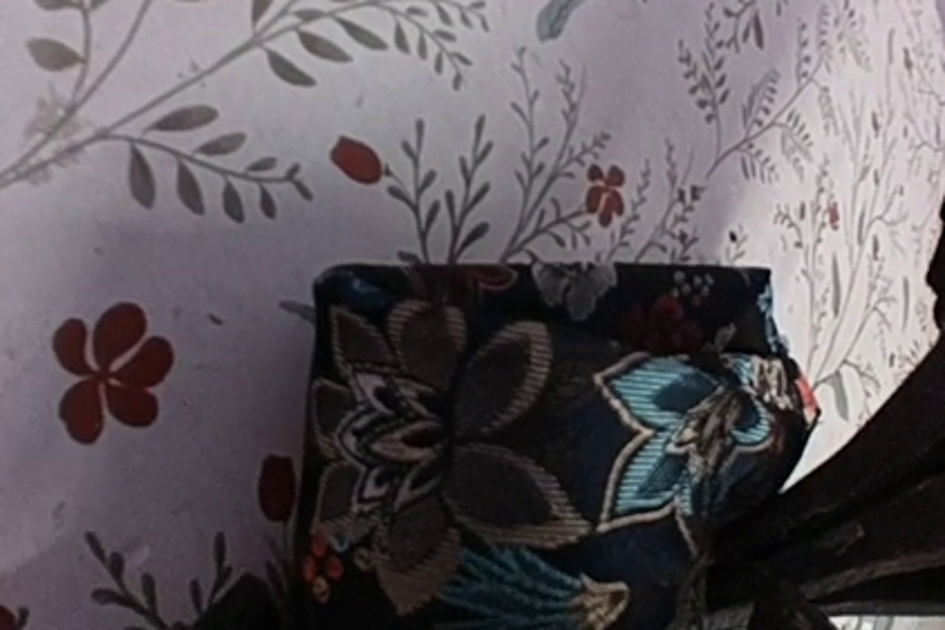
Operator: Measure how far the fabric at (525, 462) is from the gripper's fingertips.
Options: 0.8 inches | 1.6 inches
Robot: 1.6 inches
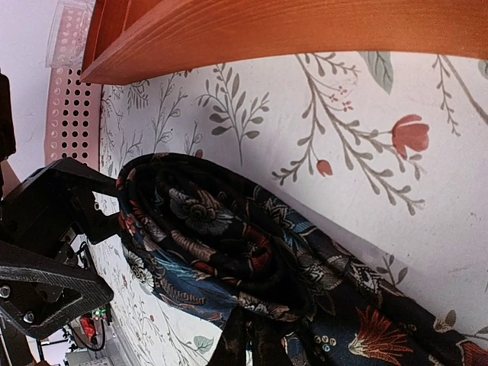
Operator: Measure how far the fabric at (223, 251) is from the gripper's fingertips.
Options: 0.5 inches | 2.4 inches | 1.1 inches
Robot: 1.1 inches
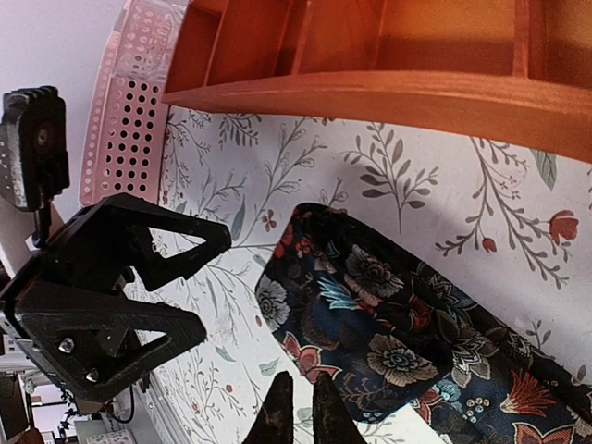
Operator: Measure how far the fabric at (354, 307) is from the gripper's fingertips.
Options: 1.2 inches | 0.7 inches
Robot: 1.2 inches
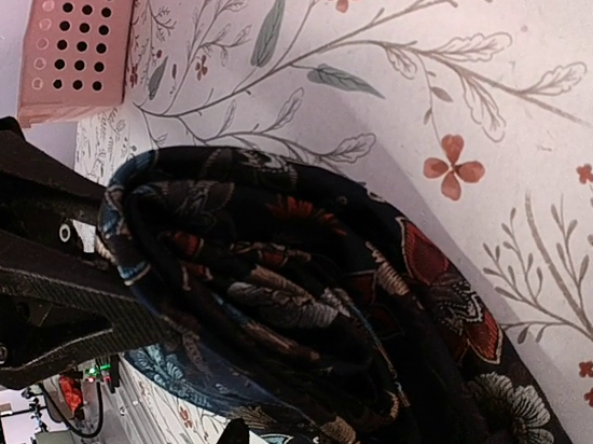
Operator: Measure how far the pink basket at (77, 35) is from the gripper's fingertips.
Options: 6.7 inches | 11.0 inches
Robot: 11.0 inches
